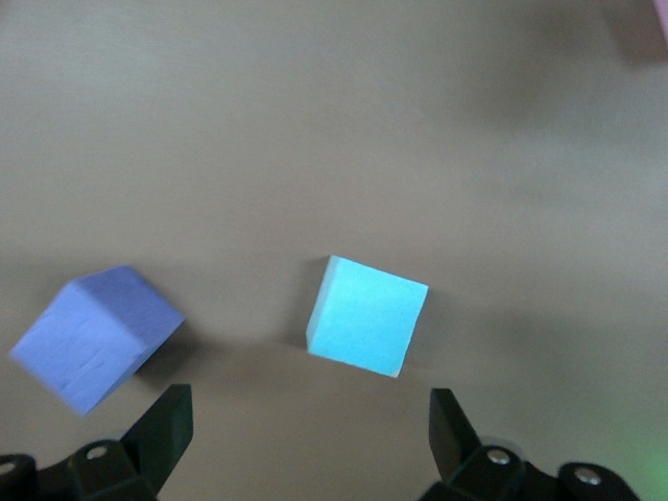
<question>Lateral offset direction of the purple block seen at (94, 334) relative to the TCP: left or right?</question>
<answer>left</answer>
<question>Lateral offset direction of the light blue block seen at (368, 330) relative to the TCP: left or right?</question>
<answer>right</answer>
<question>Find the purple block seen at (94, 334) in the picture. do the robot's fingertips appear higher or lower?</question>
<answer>lower</answer>
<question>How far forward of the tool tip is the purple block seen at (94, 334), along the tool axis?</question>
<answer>about 72 mm</answer>
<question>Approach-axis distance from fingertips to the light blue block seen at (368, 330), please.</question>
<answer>about 78 mm</answer>
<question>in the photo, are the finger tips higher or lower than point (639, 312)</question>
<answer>lower</answer>
